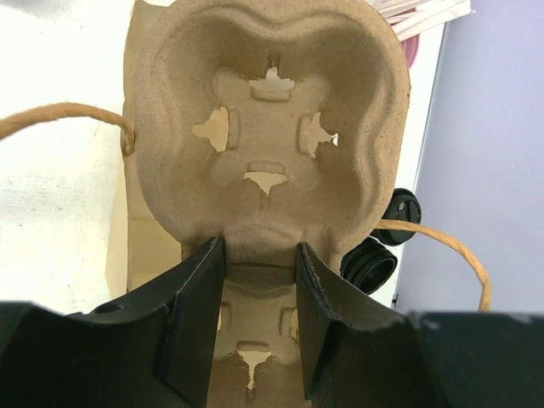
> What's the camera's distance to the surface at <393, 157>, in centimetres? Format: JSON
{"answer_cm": 13.3}
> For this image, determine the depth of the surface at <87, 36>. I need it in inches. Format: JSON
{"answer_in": 14.1}
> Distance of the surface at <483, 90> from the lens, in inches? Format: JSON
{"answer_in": 24.4}
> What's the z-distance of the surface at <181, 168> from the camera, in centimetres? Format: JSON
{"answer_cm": 14.2}
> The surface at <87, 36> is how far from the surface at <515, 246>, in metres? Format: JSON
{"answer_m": 0.683}
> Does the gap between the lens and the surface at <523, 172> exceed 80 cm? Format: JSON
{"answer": false}
